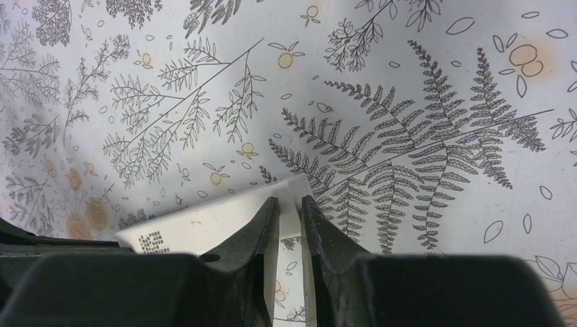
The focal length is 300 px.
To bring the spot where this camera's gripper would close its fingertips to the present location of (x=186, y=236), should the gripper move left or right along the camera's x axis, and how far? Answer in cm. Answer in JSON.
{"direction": "left", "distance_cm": 6.5}

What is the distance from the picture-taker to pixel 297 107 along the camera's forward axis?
0.162 m

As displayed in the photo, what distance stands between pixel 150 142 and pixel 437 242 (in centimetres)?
19.9

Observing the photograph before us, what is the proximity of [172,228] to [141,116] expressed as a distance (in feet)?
0.288

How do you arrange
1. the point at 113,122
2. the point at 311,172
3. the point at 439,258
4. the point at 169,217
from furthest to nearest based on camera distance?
the point at 113,122
the point at 169,217
the point at 311,172
the point at 439,258

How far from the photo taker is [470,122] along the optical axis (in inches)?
5.09

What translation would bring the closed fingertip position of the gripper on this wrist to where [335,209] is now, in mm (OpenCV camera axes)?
(26, 5, 15)

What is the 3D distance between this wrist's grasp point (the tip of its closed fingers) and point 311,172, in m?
0.026

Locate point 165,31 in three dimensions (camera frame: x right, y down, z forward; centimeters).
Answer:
(-8.3, -8.8, 19.1)

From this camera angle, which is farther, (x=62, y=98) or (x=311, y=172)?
(x=62, y=98)

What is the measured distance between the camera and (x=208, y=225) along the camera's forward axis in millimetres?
175

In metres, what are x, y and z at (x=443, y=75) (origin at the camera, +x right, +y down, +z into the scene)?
(0.068, -0.040, 0.130)

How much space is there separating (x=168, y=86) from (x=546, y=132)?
0.208 metres

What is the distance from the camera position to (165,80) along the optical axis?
19.9cm

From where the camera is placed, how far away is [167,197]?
0.220 meters

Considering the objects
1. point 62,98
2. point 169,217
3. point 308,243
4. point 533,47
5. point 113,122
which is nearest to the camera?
point 308,243

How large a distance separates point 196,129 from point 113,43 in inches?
3.76

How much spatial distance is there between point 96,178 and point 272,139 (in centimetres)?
17.8

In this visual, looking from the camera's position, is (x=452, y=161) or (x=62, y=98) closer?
(x=452, y=161)

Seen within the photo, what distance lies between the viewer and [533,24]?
114 mm

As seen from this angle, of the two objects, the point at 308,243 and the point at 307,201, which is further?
the point at 307,201

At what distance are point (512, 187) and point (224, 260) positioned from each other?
0.126 metres

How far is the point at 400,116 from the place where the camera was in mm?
141

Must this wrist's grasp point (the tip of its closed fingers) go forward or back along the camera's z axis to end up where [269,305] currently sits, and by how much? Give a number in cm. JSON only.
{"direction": "back", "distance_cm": 5.7}

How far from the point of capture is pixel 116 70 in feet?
0.711

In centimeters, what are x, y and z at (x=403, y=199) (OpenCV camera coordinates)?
(5.7, 1.6, 14.8)

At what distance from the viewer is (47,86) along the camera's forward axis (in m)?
0.258
